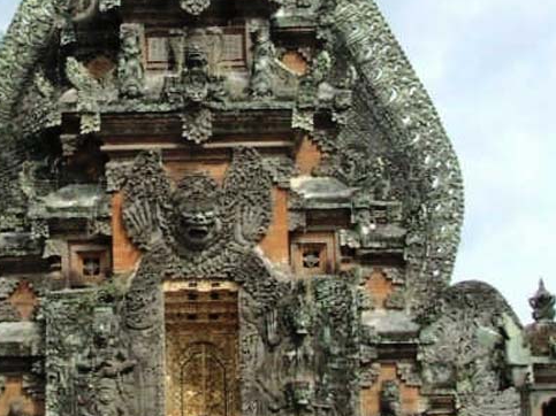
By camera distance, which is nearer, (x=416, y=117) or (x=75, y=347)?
(x=75, y=347)

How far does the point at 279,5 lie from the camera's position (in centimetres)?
1517

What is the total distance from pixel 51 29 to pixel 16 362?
15.2ft

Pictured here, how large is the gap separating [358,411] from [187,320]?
2.06 m

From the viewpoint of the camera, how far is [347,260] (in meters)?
14.7

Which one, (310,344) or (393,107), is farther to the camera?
(393,107)

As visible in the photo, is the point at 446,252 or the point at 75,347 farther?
the point at 446,252

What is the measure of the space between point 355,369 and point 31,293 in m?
3.72

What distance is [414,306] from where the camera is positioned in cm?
1592

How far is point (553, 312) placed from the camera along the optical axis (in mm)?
12620

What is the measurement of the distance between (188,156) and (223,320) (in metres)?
1.81

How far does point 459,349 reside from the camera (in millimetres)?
15517

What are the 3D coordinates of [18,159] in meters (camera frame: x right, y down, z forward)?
(-3.21, -0.61, 16.16)

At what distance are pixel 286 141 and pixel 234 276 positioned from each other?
1.66m

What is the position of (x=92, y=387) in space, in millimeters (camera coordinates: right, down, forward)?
(-1894, 1847, 13385)

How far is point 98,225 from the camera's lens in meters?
14.0

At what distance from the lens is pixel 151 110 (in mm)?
14130

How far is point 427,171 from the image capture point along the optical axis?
16.3 metres

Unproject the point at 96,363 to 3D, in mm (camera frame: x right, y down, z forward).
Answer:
(-1862, 1602, 13415)

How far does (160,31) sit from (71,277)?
3.03 metres

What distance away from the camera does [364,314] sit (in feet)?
49.1
